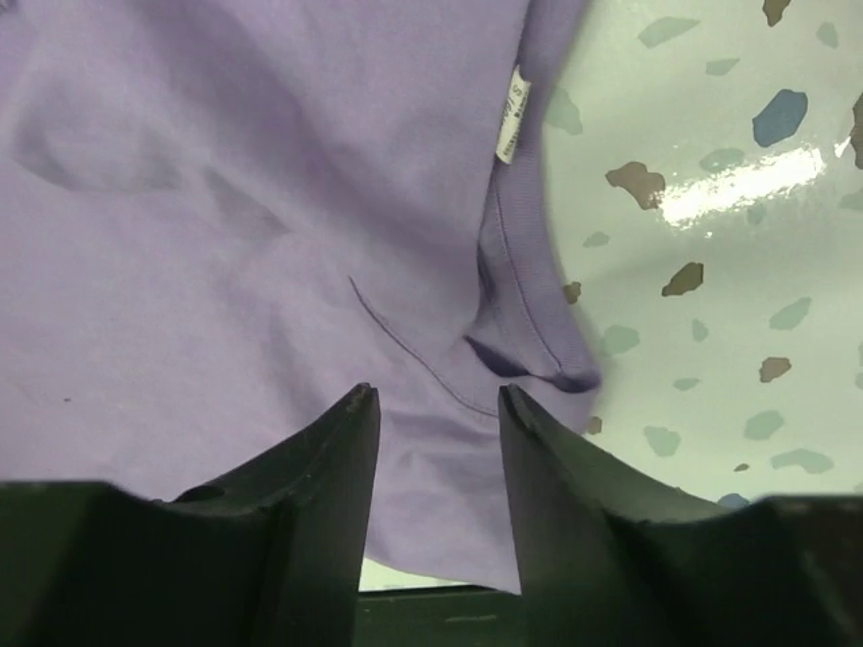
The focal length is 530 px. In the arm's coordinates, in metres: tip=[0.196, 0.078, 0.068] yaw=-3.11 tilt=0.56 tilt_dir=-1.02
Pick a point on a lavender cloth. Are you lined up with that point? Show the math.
Lavender cloth: at (244, 202)
Where the gripper would land: (482, 325)
Offset right in the image ≈ -0.090 m
Offset up in the image ≈ 0.042 m
Image right, in the arm's axes = (cos(yaw), sin(yaw)) = (cos(-3.11), sin(-3.11)) = (-1.000, -0.032)
Image up, in the arm's axes = (-sin(yaw), cos(yaw)) = (0.032, -1.000)
Move = offset right × image right + offset up × image up = -0.090 × (-1.000, -0.032) + 0.042 × (0.032, -1.000) = (0.091, -0.039) m
Target = tip + move = (0.196, 0.078) + (0.091, -0.039) = (0.287, 0.039) m
Distance to move = √(0.091² + (-0.039)²) = 0.099 m
Lined up (within 0.02 m)? 0.099 ≥ 0.02, so no
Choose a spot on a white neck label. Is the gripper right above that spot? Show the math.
White neck label: at (513, 116)
Where the gripper would land: (482, 325)
Offset right in the image ≈ 0.008 m
Offset up in the image ≈ 0.072 m
Image right, in the arm's axes = (cos(yaw), sin(yaw)) = (cos(-3.11), sin(-3.11)) = (-1.000, -0.032)
Image up, in the arm's axes = (-sin(yaw), cos(yaw)) = (0.032, -1.000)
Move = offset right × image right + offset up × image up = 0.008 × (-1.000, -0.032) + 0.072 × (0.032, -1.000) = (-0.006, -0.072) m
Target = tip + move = (0.196, 0.078) + (-0.006, -0.072) = (0.190, 0.006) m
Distance to move = √((-0.006)² + (-0.072)²) = 0.072 m
Lined up (within 0.02 m)? 0.072 ≥ 0.02, so no
